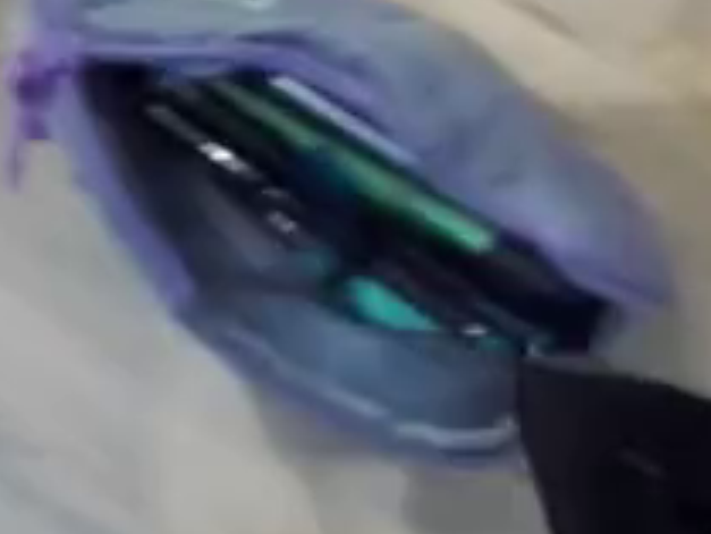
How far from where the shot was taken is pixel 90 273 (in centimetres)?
44.5

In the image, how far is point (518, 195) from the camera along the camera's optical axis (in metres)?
0.332

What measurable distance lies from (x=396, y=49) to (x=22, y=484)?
0.740 feet

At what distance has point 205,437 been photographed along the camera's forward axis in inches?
17.52

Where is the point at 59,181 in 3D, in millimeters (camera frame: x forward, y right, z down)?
(444, -107, -31)

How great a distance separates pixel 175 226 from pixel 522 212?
102 millimetres

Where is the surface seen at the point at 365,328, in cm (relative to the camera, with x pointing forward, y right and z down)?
(38.0, 0.2, 1.9)

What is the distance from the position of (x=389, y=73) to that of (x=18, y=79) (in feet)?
0.344

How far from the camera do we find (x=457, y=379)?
372 millimetres

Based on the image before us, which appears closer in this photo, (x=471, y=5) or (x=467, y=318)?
(x=467, y=318)

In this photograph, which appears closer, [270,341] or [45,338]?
[270,341]

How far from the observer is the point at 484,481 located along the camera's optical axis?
0.434 meters

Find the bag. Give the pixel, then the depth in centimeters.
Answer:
(331, 215), 39.1 centimeters

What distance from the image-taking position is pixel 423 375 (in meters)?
0.367

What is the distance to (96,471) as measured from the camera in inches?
17.75

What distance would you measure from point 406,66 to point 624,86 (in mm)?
107

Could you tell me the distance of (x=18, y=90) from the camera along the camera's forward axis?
13.77 inches

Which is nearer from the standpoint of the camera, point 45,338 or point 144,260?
point 144,260
